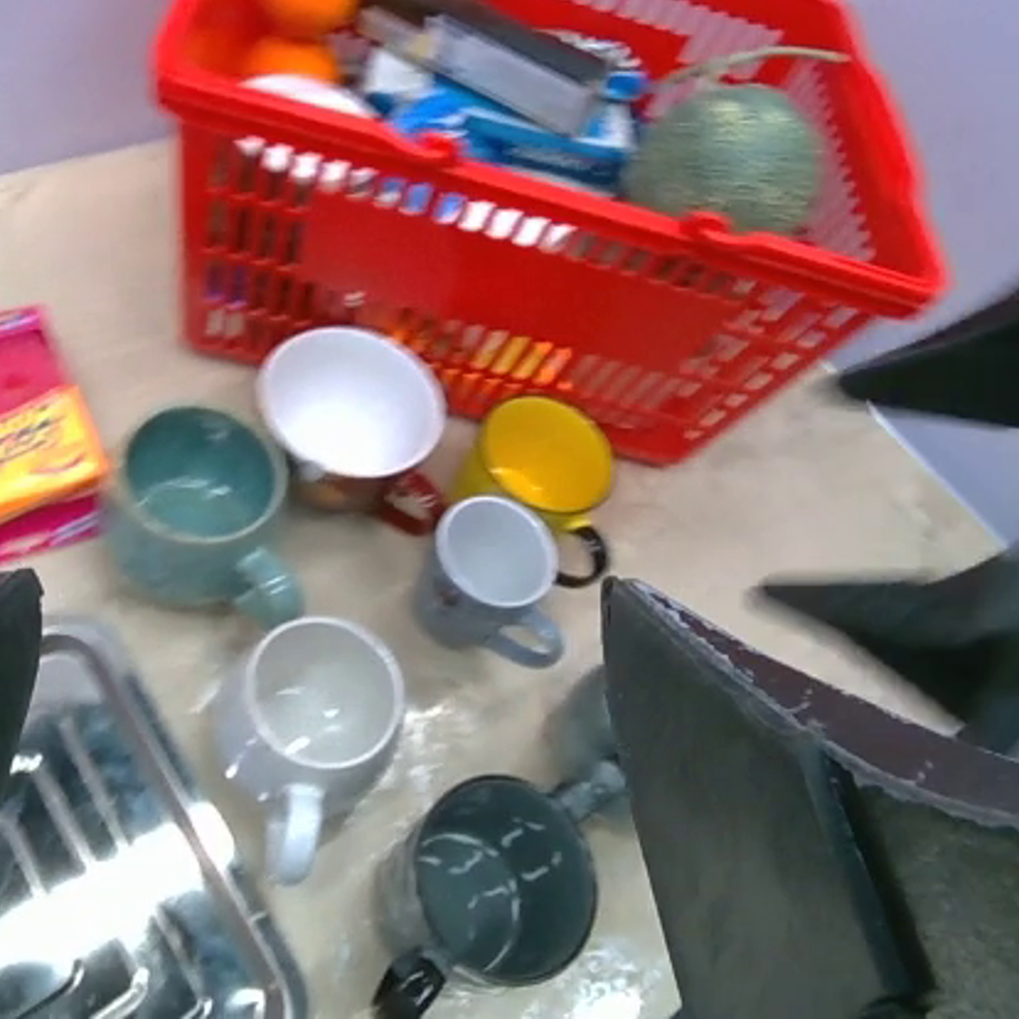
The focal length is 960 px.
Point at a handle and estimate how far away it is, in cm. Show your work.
Position in the image: (296, 820)
Edge pixels: (283, 884), (303, 785)
Span in the image = sqrt((303 - 283)^2 + (884 - 785)^2) = 101 px
Actual span: about 4.4 cm
Distance from the camera = focal length * actual span / span in the image = 960 * 4.4 / 101 = 41.8 cm
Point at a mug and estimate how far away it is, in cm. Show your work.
Position in the image: (193, 503)
Edge pixels: (203, 407), (203, 604)
Span in the image = 604 - 407 = 197 px
Actual span: about 11.2 cm
Distance from the camera = focal length * actual span / span in the image = 960 * 11.2 / 197 = 54.6 cm
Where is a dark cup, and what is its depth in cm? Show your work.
Position in the image: (488, 894)
Edge pixels: (379, 916), (590, 856)
Span in the image = sqrt((590 - 379)^2 + (916 - 856)^2) = 219 px
Actual span: about 11.0 cm
Distance from the camera = focal length * actual span / span in the image = 960 * 11.0 / 219 = 48.2 cm
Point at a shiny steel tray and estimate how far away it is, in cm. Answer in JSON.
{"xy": [116, 907], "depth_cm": 46.7}
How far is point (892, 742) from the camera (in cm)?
8.4
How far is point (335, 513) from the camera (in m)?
0.628
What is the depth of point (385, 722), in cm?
47.8
